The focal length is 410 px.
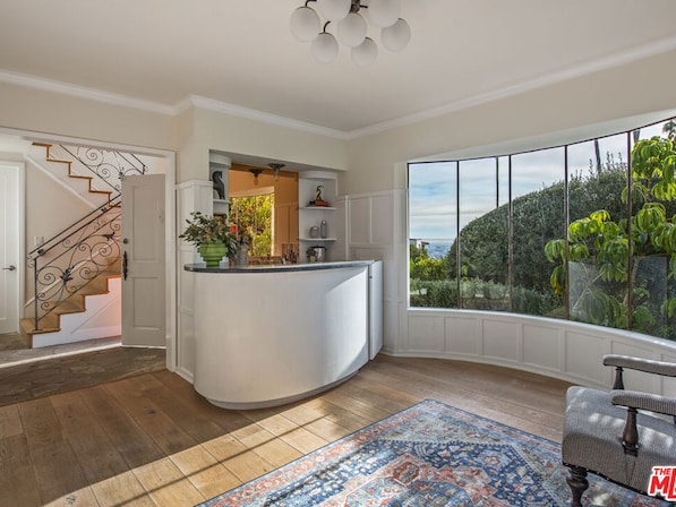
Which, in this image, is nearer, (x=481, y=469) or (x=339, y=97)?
(x=481, y=469)

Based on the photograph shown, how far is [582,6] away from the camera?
8.20 ft

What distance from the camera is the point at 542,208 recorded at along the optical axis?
14.2 ft

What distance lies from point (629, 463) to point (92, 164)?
24.4 feet

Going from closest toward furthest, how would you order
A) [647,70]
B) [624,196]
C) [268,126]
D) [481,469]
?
[481,469], [647,70], [624,196], [268,126]

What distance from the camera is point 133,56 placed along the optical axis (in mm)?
3117

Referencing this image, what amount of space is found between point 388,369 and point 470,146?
8.14ft

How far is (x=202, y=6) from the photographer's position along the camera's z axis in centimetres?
248

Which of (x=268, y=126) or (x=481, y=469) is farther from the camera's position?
(x=268, y=126)

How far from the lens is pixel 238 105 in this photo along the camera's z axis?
4212 millimetres

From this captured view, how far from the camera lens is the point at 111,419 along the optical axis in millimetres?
3194

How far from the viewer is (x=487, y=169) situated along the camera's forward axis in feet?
15.3

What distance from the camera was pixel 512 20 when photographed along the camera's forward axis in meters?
2.67

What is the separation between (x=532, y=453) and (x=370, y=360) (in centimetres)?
223

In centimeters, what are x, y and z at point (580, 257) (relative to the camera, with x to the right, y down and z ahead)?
(240, 4, 403)

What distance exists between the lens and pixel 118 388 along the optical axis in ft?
12.6

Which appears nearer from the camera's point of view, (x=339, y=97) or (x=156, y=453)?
(x=156, y=453)

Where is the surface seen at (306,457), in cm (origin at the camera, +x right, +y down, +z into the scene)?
(-20, 129, 258)

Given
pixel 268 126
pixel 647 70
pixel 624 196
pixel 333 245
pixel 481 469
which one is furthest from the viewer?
pixel 333 245

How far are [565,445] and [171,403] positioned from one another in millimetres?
2973

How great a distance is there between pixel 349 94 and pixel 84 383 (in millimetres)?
3823

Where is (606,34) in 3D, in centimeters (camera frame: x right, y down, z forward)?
(188, -154, 285)

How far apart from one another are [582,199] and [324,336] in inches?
113
